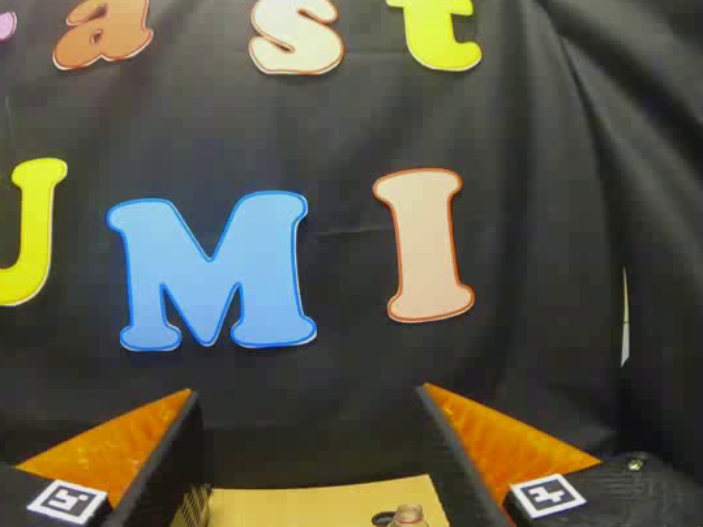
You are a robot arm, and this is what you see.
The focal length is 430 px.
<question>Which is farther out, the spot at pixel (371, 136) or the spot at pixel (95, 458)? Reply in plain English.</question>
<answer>The spot at pixel (371, 136) is further.</answer>
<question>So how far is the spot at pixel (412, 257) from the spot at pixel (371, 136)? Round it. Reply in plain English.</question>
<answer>Looks like 25 centimeters.</answer>
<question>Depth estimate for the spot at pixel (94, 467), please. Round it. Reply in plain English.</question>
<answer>8 centimeters.</answer>
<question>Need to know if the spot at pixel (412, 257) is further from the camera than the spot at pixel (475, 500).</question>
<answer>Yes</answer>
